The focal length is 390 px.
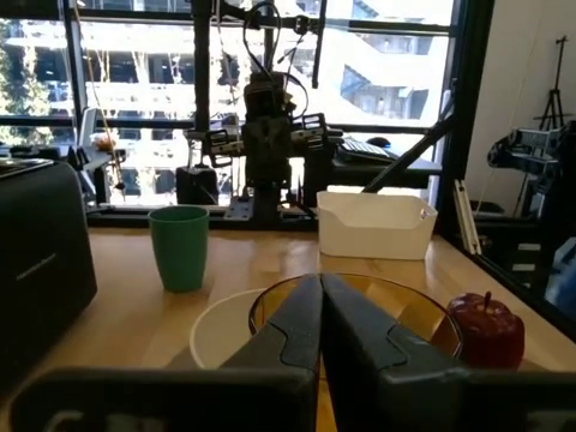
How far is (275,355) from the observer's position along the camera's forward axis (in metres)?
0.061

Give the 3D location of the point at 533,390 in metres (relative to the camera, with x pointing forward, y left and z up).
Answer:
(0.035, -0.022, -0.016)

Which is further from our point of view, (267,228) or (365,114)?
(365,114)

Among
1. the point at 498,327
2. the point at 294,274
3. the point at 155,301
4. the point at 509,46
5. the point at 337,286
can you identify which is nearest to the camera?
the point at 337,286

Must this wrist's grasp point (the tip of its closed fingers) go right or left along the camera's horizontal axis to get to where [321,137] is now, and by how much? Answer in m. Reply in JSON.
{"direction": "right", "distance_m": 0.042}

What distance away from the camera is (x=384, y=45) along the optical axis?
134.70 inches

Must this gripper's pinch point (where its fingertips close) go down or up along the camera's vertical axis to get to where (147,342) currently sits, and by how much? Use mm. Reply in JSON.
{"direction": "down", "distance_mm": 113}

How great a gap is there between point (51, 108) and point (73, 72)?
372 millimetres

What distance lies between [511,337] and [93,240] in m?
0.645

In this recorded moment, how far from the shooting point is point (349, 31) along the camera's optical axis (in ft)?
11.126

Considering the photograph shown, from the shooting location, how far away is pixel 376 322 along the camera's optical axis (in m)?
0.074

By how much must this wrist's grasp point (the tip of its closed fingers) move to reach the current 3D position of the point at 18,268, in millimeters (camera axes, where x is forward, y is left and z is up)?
(209, 234, -24)

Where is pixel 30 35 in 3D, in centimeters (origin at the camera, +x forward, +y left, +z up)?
(316.5, 213.7, 149.9)

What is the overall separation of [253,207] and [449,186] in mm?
385

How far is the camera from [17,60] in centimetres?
319.8

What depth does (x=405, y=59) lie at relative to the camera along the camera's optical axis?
136.00 inches

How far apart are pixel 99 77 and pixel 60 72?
313 mm

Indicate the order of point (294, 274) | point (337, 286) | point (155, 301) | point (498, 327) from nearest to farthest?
1. point (337, 286)
2. point (498, 327)
3. point (155, 301)
4. point (294, 274)

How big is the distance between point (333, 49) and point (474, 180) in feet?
5.499

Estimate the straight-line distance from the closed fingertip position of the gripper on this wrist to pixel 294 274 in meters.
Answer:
0.477

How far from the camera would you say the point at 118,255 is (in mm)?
621

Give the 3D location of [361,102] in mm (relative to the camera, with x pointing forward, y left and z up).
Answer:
(3533, -665, 1025)

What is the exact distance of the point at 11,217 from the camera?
0.311 m

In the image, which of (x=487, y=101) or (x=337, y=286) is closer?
(x=337, y=286)

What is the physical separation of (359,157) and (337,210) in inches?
20.63

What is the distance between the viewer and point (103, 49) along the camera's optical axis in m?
3.257
